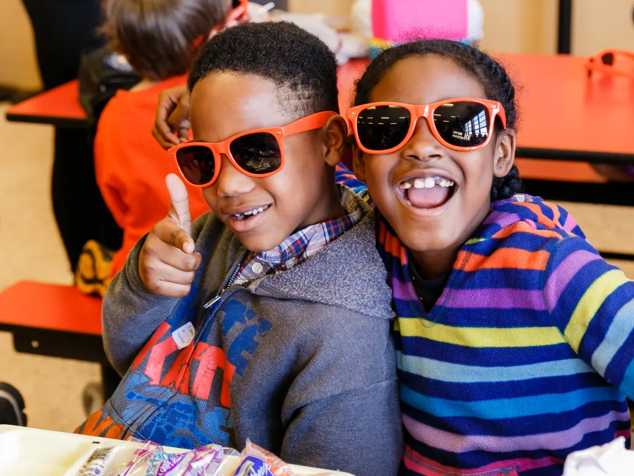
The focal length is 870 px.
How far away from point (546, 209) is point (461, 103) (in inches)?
9.3

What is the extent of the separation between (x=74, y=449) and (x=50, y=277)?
2.68m

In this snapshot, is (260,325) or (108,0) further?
(108,0)

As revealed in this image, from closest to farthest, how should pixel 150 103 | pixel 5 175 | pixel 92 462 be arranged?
pixel 92 462, pixel 150 103, pixel 5 175

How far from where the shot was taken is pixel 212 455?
0.86 metres

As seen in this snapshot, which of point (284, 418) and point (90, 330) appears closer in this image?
point (284, 418)

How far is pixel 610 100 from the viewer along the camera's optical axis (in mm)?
2201

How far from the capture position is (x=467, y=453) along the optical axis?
1.13m

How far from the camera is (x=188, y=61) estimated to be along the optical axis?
83.0 inches

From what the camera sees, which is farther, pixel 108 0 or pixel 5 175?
pixel 5 175

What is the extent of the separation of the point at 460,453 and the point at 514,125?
0.46 metres

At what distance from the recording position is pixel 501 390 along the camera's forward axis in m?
1.08

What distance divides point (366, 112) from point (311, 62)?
171mm

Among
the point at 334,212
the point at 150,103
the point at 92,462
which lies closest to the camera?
the point at 92,462

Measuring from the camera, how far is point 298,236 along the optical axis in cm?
124

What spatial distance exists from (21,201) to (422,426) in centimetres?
354

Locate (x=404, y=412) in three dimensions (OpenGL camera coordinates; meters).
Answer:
(0.12, -0.24, -1.20)

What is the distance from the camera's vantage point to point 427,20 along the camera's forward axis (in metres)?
2.28

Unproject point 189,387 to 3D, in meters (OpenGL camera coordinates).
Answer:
(-0.18, -0.22, -1.27)

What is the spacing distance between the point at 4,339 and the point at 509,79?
243 centimetres

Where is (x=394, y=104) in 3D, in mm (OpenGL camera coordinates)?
(97, 167, -1087)

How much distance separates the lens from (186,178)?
124 cm

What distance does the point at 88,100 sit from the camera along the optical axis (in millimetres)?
2389
